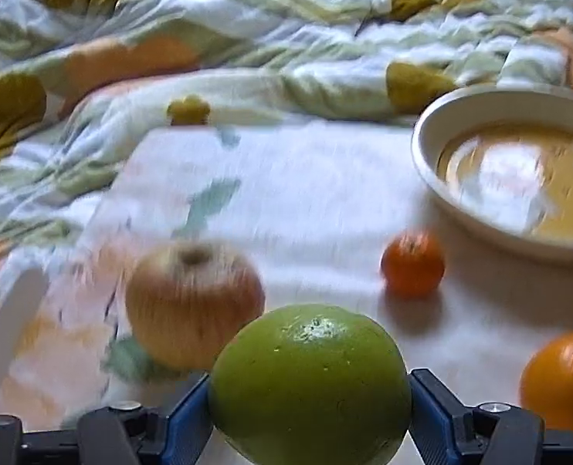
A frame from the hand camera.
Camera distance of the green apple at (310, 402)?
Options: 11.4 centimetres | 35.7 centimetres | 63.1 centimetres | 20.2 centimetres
11.4 centimetres
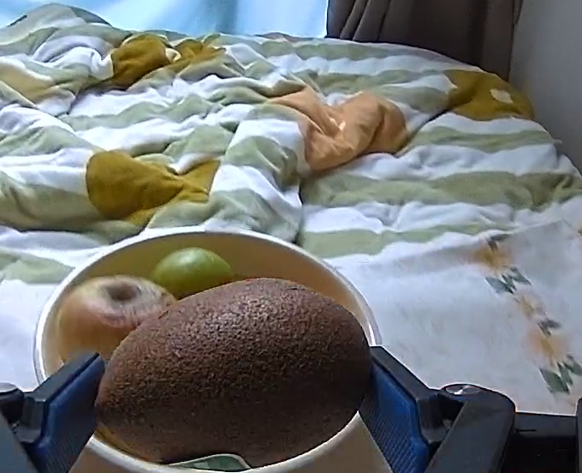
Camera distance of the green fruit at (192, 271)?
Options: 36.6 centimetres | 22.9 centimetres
36.6 centimetres
